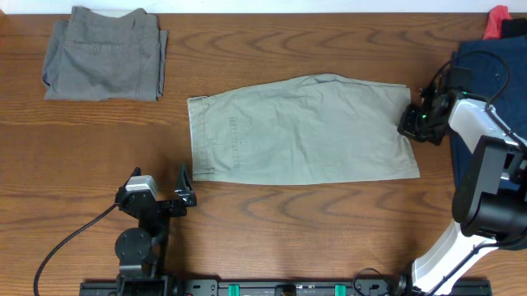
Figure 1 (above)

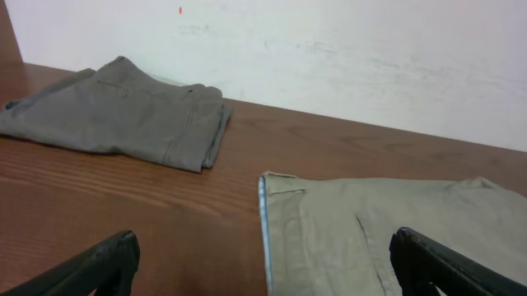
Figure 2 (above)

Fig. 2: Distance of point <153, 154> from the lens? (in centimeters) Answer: Approximately 36.8 cm
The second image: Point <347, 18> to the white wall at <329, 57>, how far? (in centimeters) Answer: Approximately 7.9 cm
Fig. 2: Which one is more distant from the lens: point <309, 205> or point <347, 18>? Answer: Point <347, 18>
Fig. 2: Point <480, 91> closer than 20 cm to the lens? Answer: No
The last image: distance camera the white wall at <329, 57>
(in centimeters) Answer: Approximately 54.7 cm
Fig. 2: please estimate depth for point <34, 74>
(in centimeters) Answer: Approximately 55.6 cm
